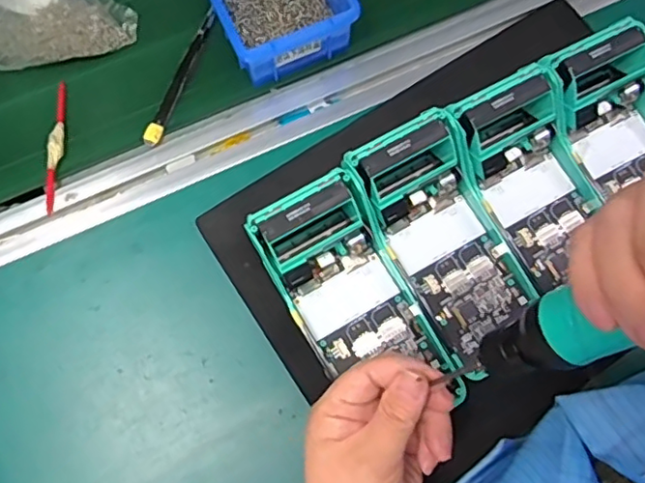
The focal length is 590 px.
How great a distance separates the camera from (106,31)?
468mm

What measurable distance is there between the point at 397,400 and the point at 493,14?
0.348 metres

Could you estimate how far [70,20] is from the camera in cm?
47.1

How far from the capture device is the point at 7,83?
468 millimetres

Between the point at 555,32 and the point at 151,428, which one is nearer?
the point at 151,428

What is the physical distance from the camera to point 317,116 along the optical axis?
1.570ft

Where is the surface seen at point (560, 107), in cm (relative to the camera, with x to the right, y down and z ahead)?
(16.5, -9.3, 40.9)

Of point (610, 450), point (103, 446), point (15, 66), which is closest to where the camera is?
point (610, 450)

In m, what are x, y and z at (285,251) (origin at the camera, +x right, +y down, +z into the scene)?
(-0.026, 0.007, 0.410)

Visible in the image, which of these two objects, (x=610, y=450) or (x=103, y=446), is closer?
(x=610, y=450)

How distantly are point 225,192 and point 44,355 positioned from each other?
0.173 meters

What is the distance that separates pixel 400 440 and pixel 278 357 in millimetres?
136

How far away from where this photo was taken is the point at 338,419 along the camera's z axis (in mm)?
310

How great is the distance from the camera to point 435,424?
1.025 ft

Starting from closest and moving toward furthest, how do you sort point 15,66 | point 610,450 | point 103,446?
point 610,450
point 103,446
point 15,66

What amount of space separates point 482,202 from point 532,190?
46 mm

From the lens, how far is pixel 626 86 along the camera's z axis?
1.403 ft

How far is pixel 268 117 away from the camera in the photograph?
0.474 metres

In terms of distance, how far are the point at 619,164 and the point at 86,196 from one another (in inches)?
15.76

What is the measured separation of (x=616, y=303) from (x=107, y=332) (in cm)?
34.2

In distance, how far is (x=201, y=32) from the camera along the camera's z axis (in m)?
0.474

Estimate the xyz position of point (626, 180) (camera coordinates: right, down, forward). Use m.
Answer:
(0.223, -0.045, 0.431)

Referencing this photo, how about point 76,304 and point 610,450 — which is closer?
point 610,450
